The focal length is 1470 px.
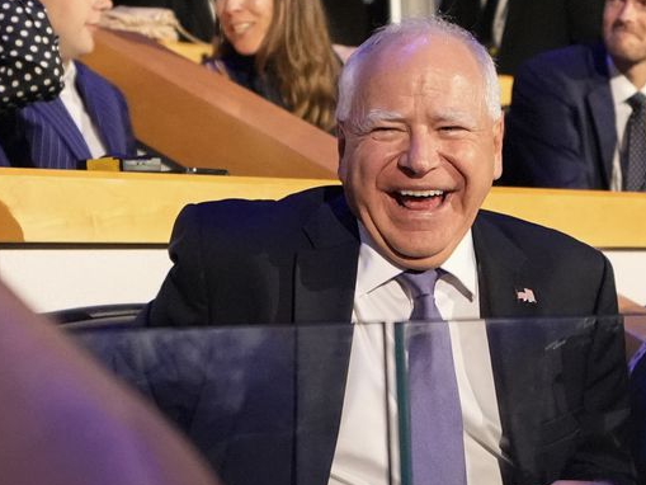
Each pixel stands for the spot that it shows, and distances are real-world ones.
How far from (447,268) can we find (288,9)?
2054 millimetres

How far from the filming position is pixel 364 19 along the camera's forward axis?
6799mm

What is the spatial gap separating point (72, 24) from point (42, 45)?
65 centimetres

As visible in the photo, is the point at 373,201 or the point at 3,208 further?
the point at 3,208

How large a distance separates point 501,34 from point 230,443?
4392 millimetres

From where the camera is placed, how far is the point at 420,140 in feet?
6.84

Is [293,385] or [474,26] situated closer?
[293,385]

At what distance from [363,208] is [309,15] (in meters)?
2.01

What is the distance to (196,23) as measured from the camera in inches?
215

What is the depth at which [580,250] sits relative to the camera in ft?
6.91

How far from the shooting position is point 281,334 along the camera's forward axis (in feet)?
3.41

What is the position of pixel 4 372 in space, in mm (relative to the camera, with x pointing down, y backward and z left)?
(30, -341, 73)

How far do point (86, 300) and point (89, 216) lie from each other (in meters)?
0.15

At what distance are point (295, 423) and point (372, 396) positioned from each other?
59mm

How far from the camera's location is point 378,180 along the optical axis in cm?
208

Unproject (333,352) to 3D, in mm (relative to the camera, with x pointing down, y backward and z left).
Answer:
(78, -1040, -7)

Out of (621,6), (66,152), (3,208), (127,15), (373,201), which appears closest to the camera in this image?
(373,201)

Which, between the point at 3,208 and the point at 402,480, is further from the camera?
the point at 3,208

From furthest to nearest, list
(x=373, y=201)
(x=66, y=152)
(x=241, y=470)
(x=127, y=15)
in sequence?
(x=127, y=15)
(x=66, y=152)
(x=373, y=201)
(x=241, y=470)

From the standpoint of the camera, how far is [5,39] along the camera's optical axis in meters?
2.78

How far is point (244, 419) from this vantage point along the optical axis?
1034 mm

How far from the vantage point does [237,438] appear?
103 centimetres

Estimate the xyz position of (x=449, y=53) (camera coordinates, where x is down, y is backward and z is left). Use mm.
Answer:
(-270, -2091, -182)
